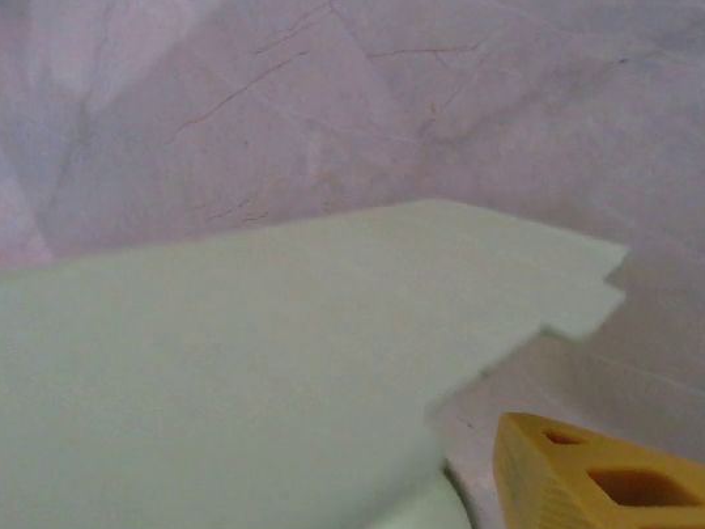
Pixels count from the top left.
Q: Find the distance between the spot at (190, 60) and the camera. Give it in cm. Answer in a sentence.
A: The camera is 16 centimetres from the spot at (190, 60).
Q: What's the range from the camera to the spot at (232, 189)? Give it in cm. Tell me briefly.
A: Somewhere near 16 centimetres.
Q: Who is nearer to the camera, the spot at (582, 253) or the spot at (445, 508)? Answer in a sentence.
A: The spot at (582, 253) is closer to the camera.
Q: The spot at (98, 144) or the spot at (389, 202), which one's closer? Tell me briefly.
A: The spot at (389, 202), I think.
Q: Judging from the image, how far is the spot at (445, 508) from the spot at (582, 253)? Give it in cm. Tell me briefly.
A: 7 centimetres or so.
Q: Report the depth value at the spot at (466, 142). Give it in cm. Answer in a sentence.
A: It's about 11 centimetres away.
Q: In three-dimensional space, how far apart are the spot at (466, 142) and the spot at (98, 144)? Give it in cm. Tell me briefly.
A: Estimated: 16 centimetres.
